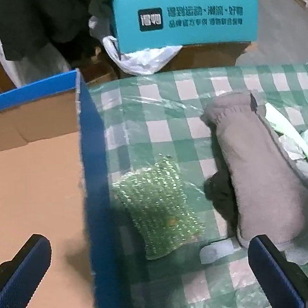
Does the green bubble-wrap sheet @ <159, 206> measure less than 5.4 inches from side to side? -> yes
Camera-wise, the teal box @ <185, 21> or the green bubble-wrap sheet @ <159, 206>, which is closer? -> The green bubble-wrap sheet is closer to the camera.
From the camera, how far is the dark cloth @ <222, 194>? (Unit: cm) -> Approximately 26.8 centimeters.
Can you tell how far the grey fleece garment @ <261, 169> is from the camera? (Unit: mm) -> It's about 244 millimeters away.
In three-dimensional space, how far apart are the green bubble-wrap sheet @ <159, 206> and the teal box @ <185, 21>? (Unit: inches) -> It comes to 15.8 inches.
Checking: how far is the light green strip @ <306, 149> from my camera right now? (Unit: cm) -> Roughly 27.1 centimeters.
